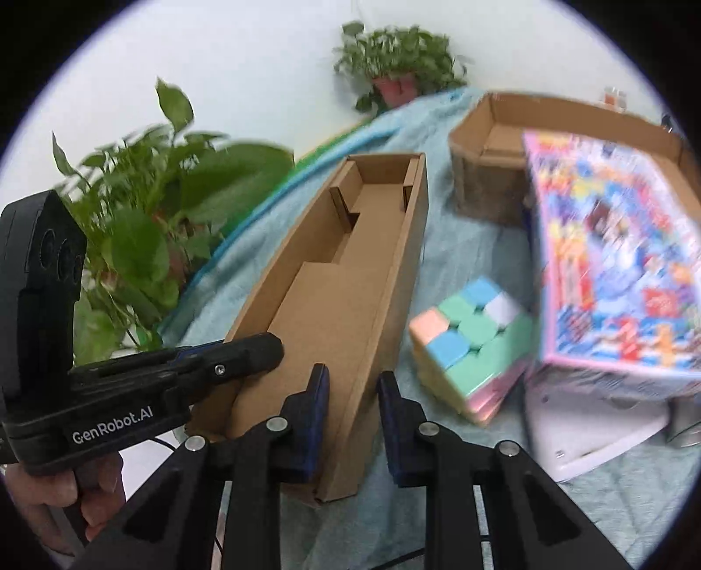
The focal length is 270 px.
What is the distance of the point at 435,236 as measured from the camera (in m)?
0.239

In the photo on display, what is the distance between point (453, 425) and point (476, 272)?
12.2 cm

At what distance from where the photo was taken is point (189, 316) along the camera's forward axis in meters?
0.291

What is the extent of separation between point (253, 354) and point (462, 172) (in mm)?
213

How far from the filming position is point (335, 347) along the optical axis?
14.1 cm

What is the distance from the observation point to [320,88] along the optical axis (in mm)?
750

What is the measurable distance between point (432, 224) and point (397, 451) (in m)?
0.225

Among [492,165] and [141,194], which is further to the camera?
[141,194]

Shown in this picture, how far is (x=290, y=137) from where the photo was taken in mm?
782

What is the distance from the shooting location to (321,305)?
161 millimetres

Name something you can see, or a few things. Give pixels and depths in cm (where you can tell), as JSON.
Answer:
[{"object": "larger open carton", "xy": [495, 145]}, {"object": "pastel puzzle cube", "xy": [476, 347]}, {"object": "leafy plant", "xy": [145, 233], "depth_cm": 20.3}, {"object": "colourful game box", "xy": [614, 263]}]

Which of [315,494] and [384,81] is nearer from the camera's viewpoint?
[315,494]

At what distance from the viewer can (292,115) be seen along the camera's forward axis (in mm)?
741

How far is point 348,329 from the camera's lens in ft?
0.482

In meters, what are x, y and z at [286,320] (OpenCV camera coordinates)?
(-0.041, 0.013, 0.160)

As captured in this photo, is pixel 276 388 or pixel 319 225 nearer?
pixel 276 388

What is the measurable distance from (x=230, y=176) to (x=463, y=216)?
0.755 ft

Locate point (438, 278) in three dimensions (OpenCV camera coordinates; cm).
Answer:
(6.9, -1.7, 21.2)
